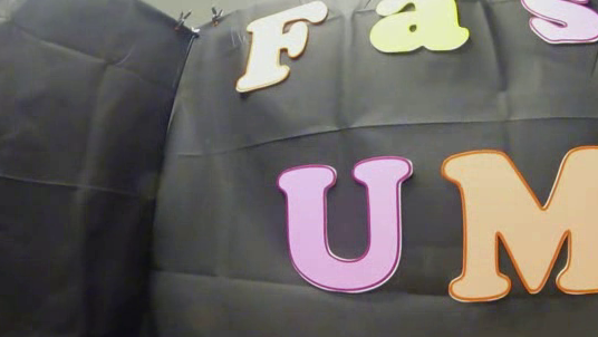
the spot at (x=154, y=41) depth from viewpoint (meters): 1.080
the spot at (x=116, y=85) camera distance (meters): 0.938
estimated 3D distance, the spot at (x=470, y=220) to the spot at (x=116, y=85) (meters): 0.965
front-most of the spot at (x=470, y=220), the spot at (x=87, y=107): spot at (x=470, y=220)
